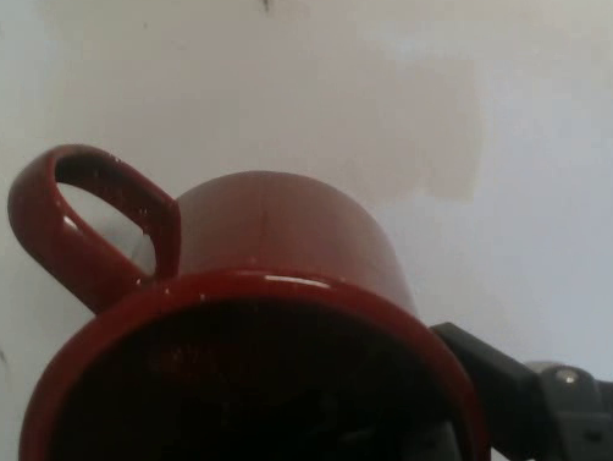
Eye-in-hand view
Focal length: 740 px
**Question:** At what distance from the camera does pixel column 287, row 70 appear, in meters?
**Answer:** 0.275

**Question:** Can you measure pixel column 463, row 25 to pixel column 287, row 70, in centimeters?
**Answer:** 6.5

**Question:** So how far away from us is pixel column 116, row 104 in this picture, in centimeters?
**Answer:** 28.3

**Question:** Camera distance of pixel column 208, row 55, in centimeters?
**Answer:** 27.8

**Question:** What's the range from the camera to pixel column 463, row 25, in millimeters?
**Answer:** 267

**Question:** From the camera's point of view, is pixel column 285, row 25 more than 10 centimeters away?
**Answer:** Yes

